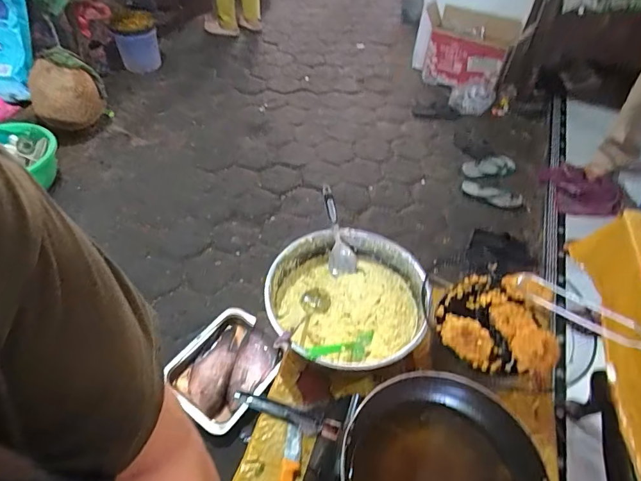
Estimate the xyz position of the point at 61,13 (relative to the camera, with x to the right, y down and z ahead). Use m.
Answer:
(-1.250, -1.098, 2.028)

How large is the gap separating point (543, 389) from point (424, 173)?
147.6cm

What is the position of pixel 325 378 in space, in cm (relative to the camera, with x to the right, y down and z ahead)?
(1.3, 31.3, 95.2)

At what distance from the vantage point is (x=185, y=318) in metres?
1.425

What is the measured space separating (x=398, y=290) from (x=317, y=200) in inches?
32.94

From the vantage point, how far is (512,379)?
2.742ft

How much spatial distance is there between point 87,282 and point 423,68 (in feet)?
8.632

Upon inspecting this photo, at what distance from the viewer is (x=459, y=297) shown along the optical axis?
0.952 m

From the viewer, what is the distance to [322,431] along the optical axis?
0.690 meters

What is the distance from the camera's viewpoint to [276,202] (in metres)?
1.859

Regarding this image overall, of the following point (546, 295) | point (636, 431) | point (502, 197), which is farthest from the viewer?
point (502, 197)

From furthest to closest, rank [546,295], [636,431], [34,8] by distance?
[34,8]
[546,295]
[636,431]

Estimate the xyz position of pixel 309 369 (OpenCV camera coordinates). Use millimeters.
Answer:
(-26, 297, 963)

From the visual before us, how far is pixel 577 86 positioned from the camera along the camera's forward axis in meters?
2.271

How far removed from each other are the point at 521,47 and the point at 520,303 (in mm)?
1855

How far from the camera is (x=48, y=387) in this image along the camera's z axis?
19.2cm

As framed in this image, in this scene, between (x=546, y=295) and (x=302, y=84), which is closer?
(x=546, y=295)

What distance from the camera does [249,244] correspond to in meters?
1.670

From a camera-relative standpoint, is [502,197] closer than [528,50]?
Yes

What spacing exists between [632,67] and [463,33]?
33.39 inches

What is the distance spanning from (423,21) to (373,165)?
0.945m

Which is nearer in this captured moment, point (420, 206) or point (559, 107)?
point (420, 206)

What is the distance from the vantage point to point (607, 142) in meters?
1.844
